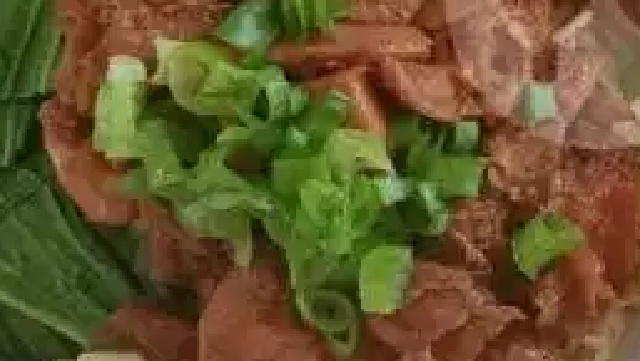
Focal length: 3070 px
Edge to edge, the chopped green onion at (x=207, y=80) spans 1.1 cm.
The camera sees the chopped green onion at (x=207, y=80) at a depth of 47.1 cm.
